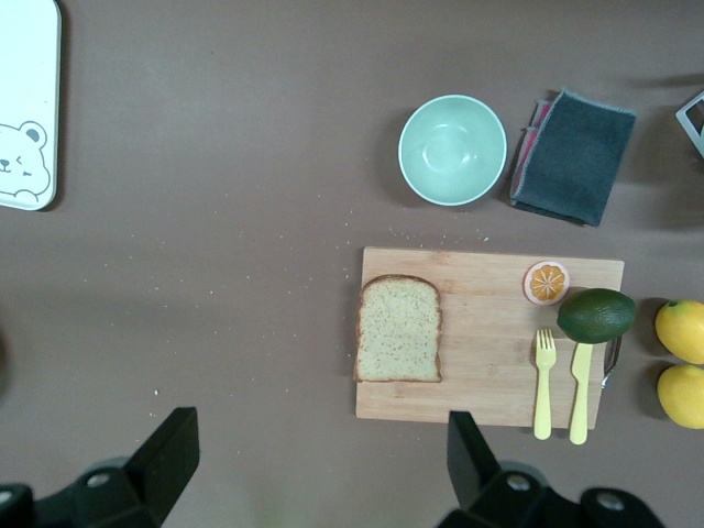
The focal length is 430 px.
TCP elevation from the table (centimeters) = 39.6
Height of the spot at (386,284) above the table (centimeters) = 2.7
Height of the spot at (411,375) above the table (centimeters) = 2.6
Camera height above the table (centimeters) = 54.4
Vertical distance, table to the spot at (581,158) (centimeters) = 1.6
